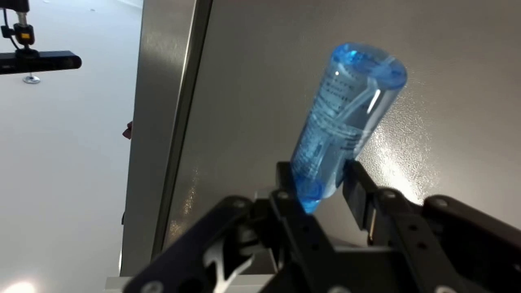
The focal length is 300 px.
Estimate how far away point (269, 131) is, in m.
0.452
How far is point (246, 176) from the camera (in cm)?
49.6
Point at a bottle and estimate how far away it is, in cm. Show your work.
Position in the image: (342, 118)
Edge pixels: (310, 109), (364, 144)
Span in the image = √((364 - 310)² + (144 - 109)²) = 64 px
Physical span ≈ 3.1 cm
Depth = focal length · physical span / span in the image = 300 · 3.1 / 64 = 14.5 cm
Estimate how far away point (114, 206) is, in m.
1.983
